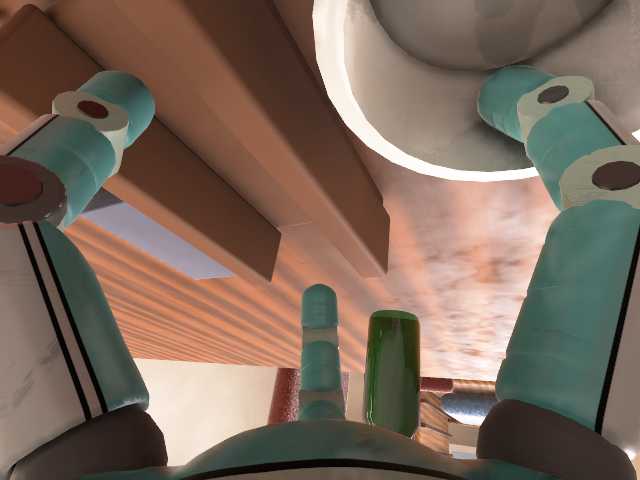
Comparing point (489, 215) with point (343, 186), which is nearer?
point (343, 186)

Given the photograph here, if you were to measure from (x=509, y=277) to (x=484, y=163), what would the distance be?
0.704 feet

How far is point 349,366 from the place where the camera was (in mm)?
742

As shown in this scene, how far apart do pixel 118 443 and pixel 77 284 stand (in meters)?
0.026

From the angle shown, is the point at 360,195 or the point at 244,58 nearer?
the point at 244,58

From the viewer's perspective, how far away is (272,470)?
0.027 meters

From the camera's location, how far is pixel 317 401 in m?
0.131

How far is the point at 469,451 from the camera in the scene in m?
2.967

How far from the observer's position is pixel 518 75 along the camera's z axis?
0.098m

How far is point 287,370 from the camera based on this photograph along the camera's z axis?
1.547m

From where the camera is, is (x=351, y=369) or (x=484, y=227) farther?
(x=351, y=369)

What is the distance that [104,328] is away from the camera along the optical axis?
57 millimetres

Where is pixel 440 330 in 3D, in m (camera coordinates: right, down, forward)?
(0.151, 0.113, 0.438)

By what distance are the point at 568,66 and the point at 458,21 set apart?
0.124ft

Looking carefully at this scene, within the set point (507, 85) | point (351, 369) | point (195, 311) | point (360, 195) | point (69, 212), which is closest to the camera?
point (69, 212)

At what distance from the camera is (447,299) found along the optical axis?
0.348 meters

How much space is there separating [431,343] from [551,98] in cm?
45.9

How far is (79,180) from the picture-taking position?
0.075m

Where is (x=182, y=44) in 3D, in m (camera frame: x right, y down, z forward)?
(-0.035, -0.050, 0.089)

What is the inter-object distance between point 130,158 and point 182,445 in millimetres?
2933

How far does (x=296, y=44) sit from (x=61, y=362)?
0.433 ft

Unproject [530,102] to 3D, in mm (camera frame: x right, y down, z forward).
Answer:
(54, -35, 90)

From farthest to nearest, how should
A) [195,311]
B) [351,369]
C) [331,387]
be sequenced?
[351,369] > [195,311] > [331,387]
